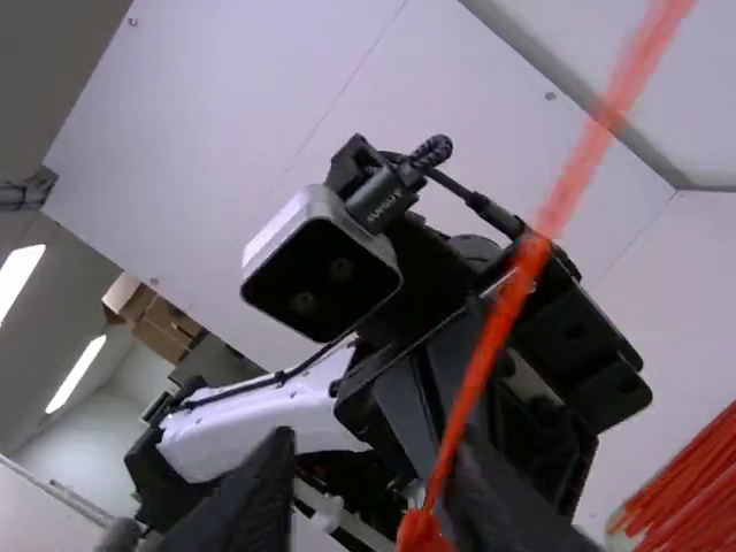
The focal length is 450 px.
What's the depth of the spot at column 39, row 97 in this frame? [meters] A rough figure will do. Somewhere near 0.89 meters.
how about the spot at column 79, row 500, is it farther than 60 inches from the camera Yes.
